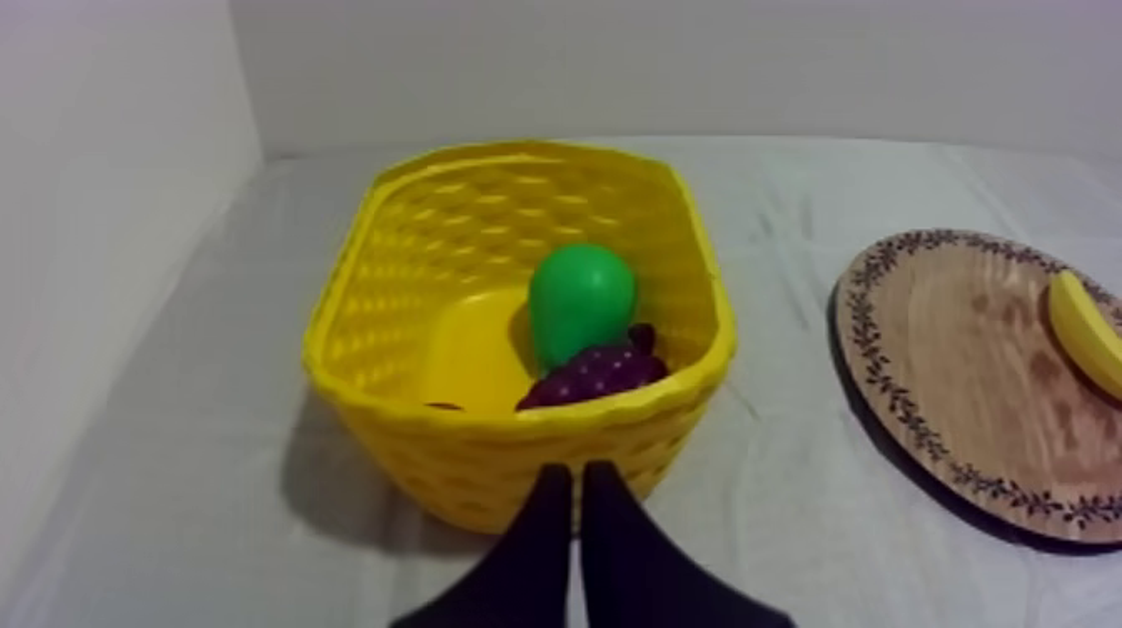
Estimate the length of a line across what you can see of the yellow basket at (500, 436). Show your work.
Real size ≈ 18.3 cm
Edges: (309, 379), (719, 280)
Size in the image = √((719 - 309)² + (379 - 280)²) = 422 px
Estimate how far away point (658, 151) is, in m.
0.625
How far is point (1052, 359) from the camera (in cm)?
35.5
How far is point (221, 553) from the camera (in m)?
0.302
